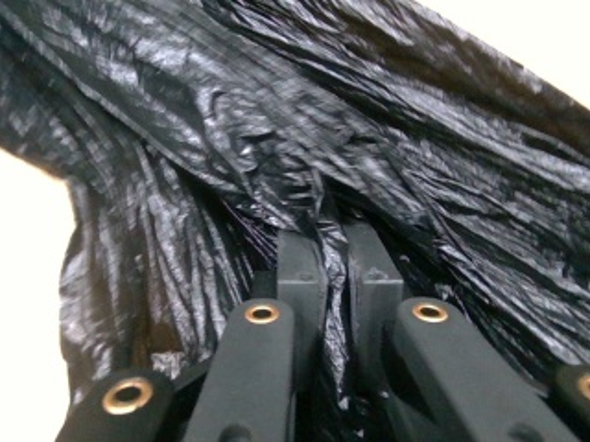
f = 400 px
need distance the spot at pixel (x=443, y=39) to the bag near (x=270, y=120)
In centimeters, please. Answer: 7.0 centimeters
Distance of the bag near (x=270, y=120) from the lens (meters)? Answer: 0.130 meters
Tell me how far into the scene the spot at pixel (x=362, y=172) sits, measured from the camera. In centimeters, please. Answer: 11.9 centimeters
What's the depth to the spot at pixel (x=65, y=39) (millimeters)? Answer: 162 millimeters
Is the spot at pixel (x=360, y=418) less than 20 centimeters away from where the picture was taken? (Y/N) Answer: Y
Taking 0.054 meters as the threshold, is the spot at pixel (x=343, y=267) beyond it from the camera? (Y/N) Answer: Y
